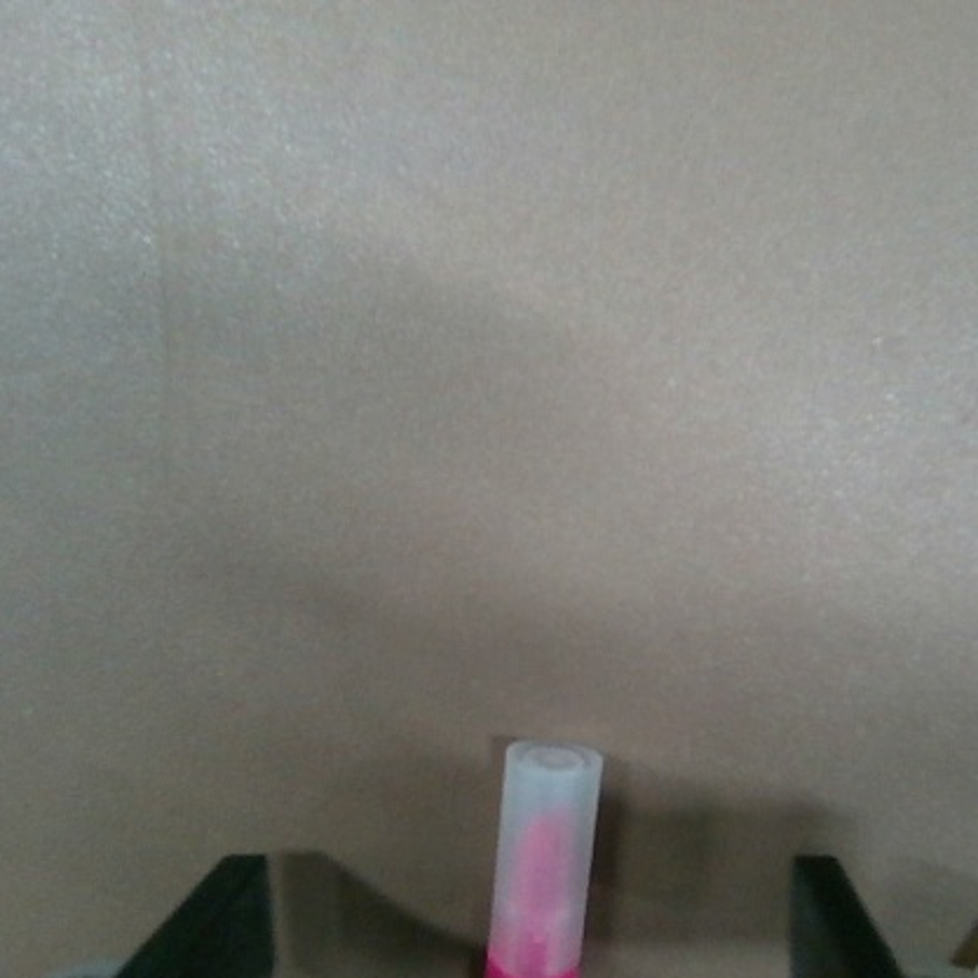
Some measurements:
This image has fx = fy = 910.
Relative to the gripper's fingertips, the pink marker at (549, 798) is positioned 0.004 meters to the right, 0.027 meters up and 0.016 meters back.
